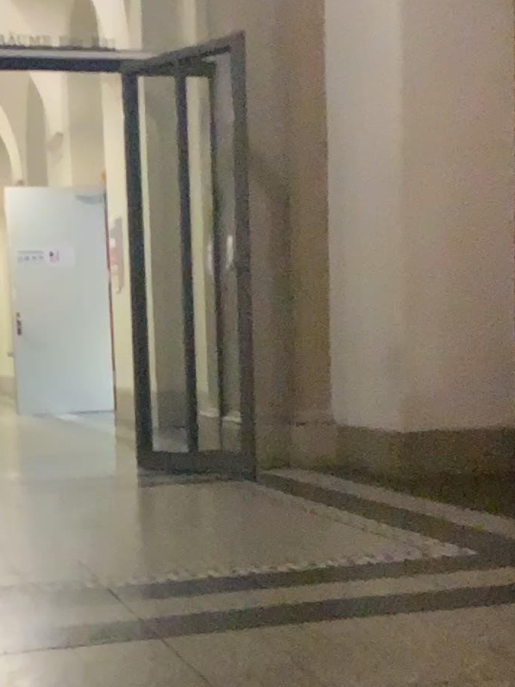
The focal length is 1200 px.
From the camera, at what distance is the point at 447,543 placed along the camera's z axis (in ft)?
11.6

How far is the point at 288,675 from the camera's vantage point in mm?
2242

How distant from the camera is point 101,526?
402cm

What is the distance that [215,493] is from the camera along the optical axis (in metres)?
4.77

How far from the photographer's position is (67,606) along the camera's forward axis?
2862mm

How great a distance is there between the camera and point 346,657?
2355 mm
